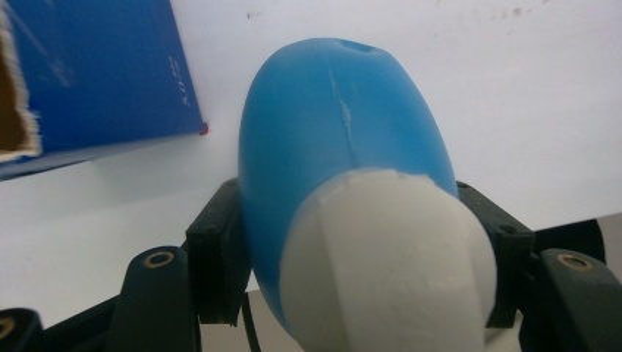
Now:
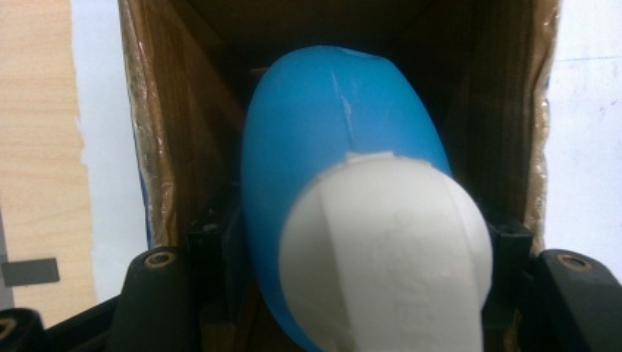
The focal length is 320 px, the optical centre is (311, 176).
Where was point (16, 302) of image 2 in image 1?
out of view
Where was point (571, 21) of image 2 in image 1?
out of view
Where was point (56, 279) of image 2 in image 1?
out of view
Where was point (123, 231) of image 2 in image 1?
out of view
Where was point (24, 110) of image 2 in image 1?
out of view
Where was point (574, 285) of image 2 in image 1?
on the gripper
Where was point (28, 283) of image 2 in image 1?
out of view
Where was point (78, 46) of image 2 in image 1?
out of view
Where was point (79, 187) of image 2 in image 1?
out of view
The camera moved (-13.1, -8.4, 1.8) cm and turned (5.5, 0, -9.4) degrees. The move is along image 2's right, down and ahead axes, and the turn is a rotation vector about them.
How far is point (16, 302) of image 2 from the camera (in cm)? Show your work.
Match in image 1: out of view, so can't triangulate
Estimated depth ≈ 26.8 cm
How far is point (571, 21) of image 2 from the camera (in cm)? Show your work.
Match in image 1: out of view, so can't triangulate
Estimated depth ≈ 23.9 cm
